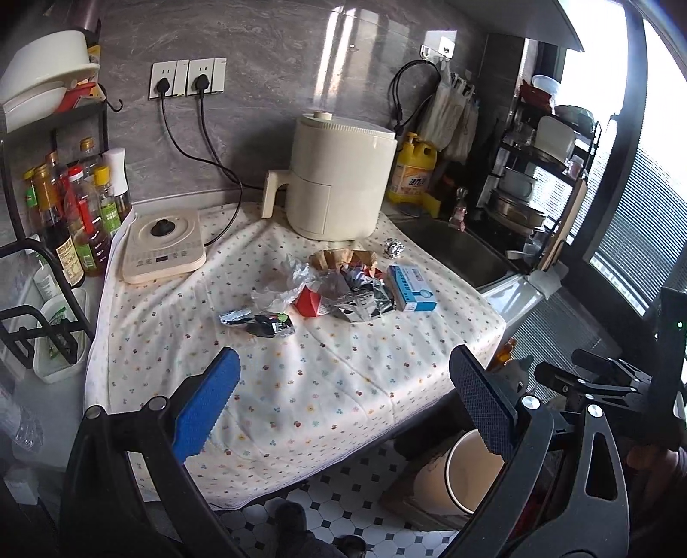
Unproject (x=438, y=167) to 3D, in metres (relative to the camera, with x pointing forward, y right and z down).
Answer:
(0.843, 0.341, -0.384)

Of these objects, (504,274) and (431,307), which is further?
(504,274)

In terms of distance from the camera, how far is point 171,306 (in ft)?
1.144

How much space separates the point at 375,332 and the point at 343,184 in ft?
0.925

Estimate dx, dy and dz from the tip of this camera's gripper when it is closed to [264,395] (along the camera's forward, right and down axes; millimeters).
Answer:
(151, -93, 108)

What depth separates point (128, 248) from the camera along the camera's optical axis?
0.389 meters

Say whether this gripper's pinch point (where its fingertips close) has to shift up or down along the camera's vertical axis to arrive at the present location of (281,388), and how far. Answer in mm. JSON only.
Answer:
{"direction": "down", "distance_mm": 102}

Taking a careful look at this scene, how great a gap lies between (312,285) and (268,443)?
233 mm

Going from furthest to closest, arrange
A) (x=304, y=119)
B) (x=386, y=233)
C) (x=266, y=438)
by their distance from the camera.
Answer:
(x=386, y=233) > (x=304, y=119) > (x=266, y=438)

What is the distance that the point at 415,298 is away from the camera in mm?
441

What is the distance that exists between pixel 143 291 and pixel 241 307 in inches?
7.28

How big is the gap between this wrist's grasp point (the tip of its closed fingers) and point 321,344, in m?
0.239

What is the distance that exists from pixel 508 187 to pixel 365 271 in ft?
2.208

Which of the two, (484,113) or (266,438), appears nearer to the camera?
(266,438)

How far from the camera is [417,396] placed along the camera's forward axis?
0.357m

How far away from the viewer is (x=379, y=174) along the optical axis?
50.6 centimetres

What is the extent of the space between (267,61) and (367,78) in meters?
0.280

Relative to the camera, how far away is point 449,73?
60.6 centimetres

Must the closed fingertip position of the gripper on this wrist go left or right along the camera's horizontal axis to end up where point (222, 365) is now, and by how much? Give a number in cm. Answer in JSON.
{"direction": "left", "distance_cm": 4.9}

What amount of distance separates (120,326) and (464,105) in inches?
40.70

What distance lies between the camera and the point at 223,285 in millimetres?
412

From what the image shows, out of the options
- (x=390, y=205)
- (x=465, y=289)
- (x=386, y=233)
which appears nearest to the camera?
(x=465, y=289)

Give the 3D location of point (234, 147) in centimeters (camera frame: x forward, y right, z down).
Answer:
(54.8, -26.2, -30.9)

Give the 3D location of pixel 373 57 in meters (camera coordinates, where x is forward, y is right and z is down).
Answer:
(0.536, 0.083, -0.594)

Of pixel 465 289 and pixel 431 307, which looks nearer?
pixel 431 307

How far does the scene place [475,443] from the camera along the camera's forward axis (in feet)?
1.732

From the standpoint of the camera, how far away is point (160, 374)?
0.262m
